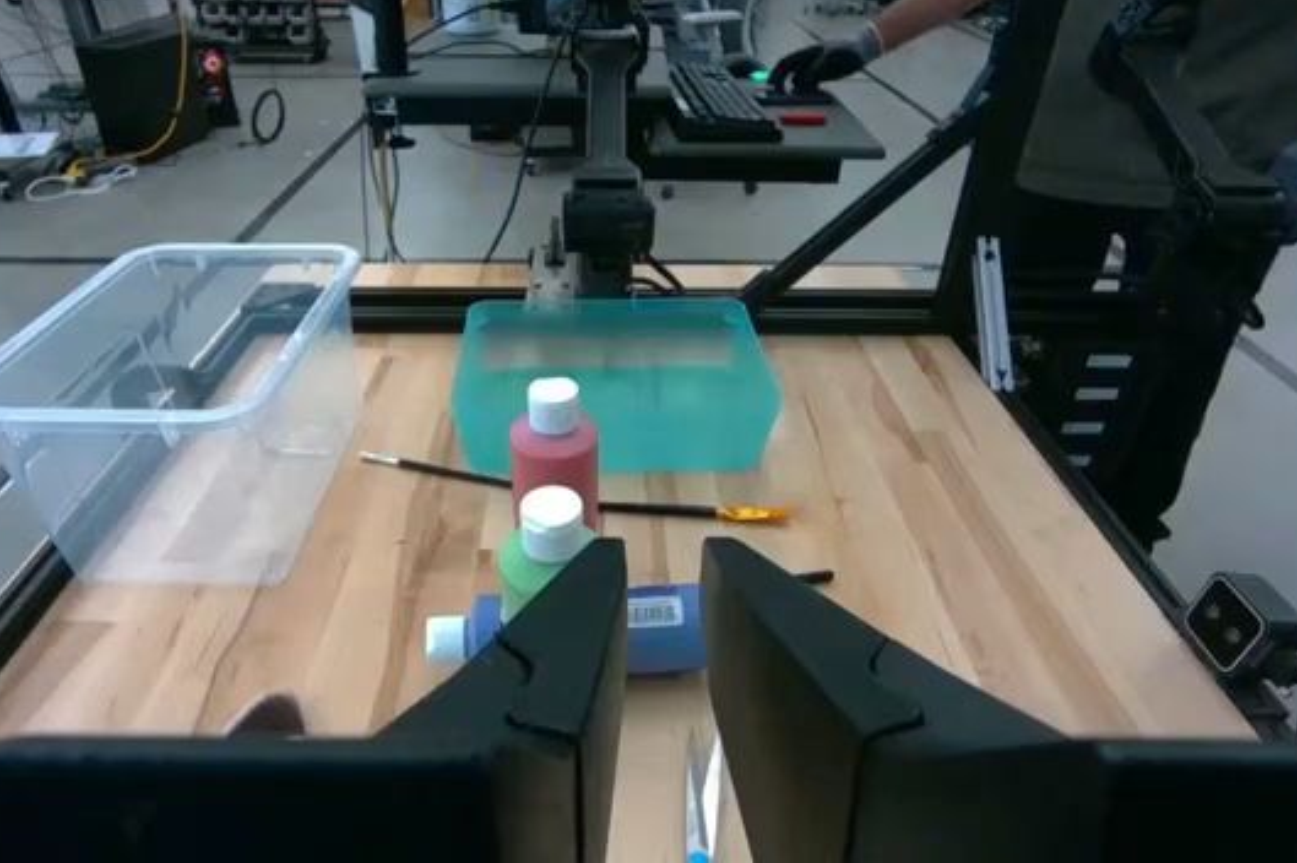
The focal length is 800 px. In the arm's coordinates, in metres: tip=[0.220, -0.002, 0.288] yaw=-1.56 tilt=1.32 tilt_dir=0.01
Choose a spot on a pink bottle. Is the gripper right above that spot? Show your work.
Pink bottle: pixel (552, 430)
Where the gripper would land: below the picture
Offset right in the picture ≈ -0.034 m
Offset up in the picture ≈ 0.270 m
Picture right, in the arm's axes = (cos(yaw), sin(yaw)) = (cos(-1.56), sin(-1.56)) = (0.011, -1.000)
Picture up, in the arm's axes = (-sin(yaw), cos(yaw)) = (1.000, 0.011)
Move = offset right × picture right + offset up × picture up = -0.034 × (0.011, -1.000) + 0.270 × (1.000, 0.011) = (0.270, 0.037) m
Target = tip + move = (0.220, -0.002) + (0.270, 0.037) = (0.490, 0.035) m
Distance to move = √(0.270² + 0.037²) = 0.273 m
Lined up (within 0.02 m)? 0.273 ≥ 0.02, so no
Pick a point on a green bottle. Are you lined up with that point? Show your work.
Green bottle: pixel (552, 533)
Where the gripper would land: below the picture
Offset right in the picture ≈ -0.029 m
Offset up in the picture ≈ 0.172 m
Picture right, in the arm's axes = (cos(yaw), sin(yaw)) = (cos(-1.56), sin(-1.56)) = (0.011, -1.000)
Picture up, in the arm's axes = (-sin(yaw), cos(yaw)) = (1.000, 0.011)
Move = offset right × picture right + offset up × picture up = -0.029 × (0.011, -1.000) + 0.172 × (1.000, 0.011) = (0.172, 0.031) m
Target = tip + move = (0.220, -0.002) + (0.172, 0.031) = (0.392, 0.029) m
Distance to move = √(0.172² + 0.031²) = 0.175 m
Lined up (within 0.02 m)? 0.175 ≥ 0.02, so no
